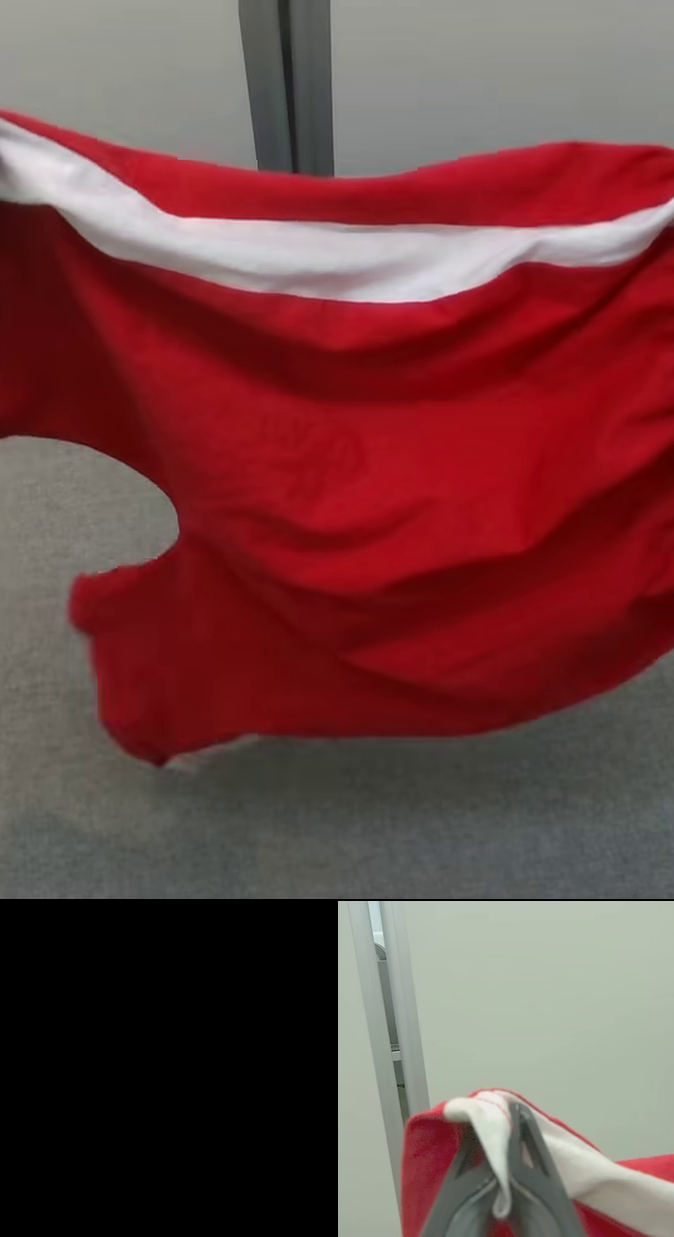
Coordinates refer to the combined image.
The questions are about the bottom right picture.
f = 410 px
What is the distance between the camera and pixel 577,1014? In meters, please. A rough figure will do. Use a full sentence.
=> The camera sees pixel 577,1014 at a depth of 0.88 m.
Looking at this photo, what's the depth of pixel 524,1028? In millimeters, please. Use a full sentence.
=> The camera sees pixel 524,1028 at a depth of 811 mm.
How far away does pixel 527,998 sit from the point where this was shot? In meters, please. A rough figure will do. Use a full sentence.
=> The depth of pixel 527,998 is 0.81 m.
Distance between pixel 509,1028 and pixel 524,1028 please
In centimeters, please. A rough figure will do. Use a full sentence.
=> The straight-line distance between pixel 509,1028 and pixel 524,1028 is 3 cm.
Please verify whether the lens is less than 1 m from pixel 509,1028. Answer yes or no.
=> Yes
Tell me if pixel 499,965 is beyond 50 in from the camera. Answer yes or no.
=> No
